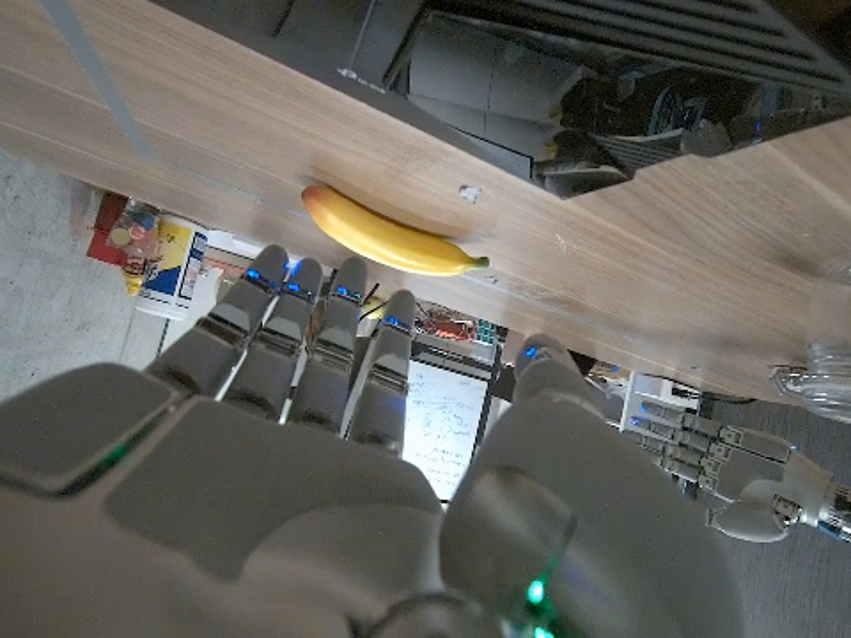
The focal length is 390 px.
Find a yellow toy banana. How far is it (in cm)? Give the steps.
Location: (389, 241)
Edges: (304, 203), (461, 272)
Size in pixels = sqrt((461 - 304)**2 + (272 - 203)**2) = 171 px
Real size ~ 16.7 cm
Depth = focal length * real size / size in pixels = 390 * 16.7 / 171 = 38.1 cm
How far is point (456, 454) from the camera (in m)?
2.57
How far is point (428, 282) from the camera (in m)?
0.64
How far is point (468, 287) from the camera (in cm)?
59.3
